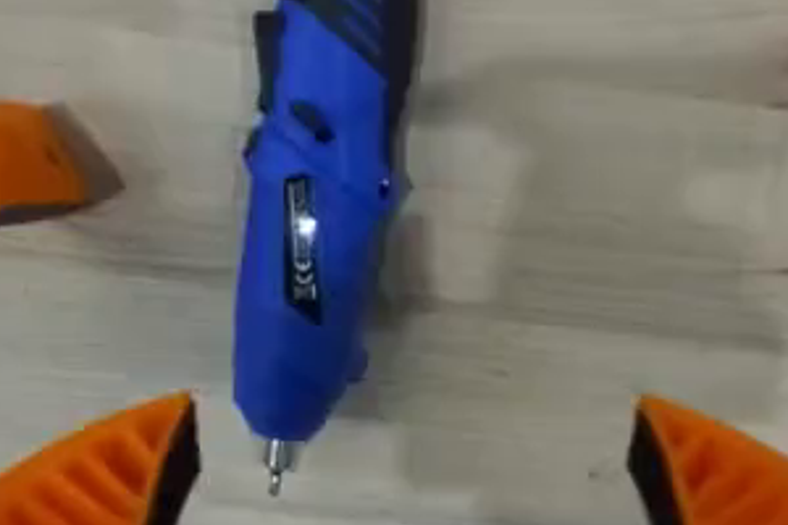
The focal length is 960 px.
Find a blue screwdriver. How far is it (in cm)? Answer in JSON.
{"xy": [340, 27], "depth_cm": 32.0}
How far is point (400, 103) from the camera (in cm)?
33.7
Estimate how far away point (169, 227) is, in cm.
37.0
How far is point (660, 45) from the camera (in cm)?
35.6
